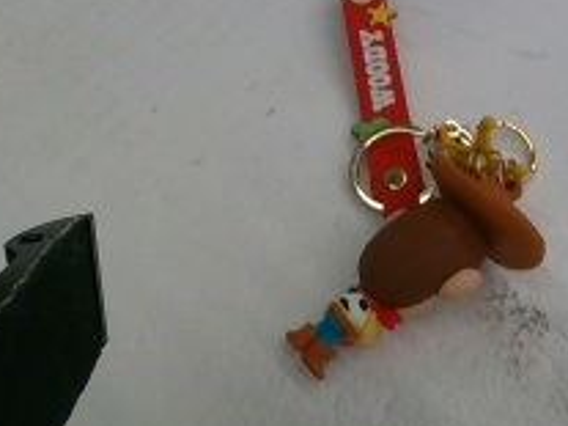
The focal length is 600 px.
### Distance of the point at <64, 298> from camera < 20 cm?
Yes

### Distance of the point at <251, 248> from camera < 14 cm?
No

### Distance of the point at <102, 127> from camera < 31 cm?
Yes

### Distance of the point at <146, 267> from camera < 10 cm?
No

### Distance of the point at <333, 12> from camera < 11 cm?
No

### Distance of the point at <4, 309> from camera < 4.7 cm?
No

